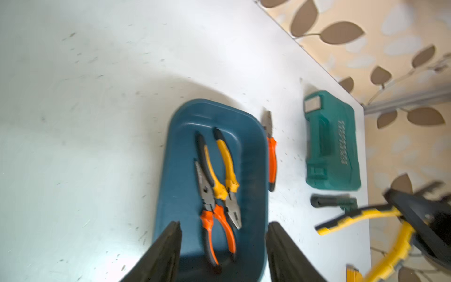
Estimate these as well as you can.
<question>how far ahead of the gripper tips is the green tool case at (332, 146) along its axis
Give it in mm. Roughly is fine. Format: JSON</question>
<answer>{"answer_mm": 287}</answer>
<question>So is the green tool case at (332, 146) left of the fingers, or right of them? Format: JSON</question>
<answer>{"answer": "right"}</answer>
